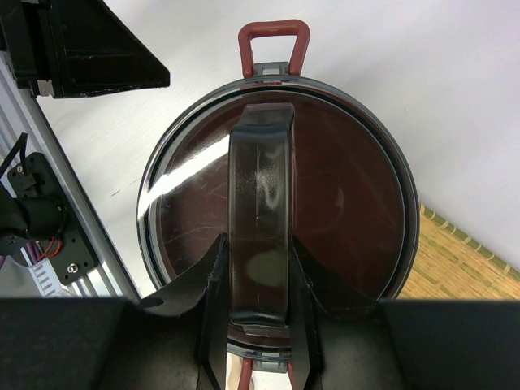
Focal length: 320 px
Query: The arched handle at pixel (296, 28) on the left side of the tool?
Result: No.
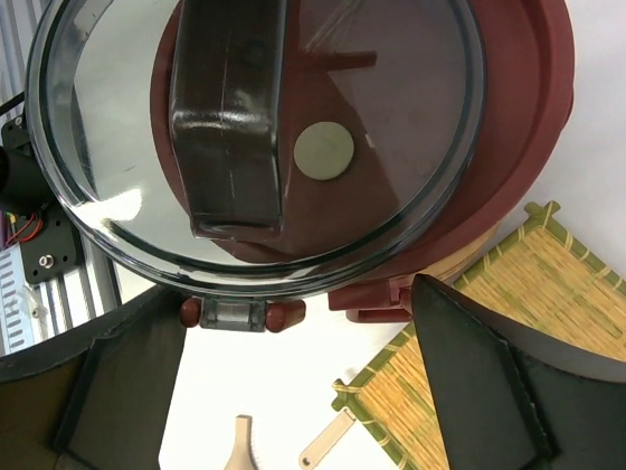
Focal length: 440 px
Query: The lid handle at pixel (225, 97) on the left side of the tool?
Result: Yes.
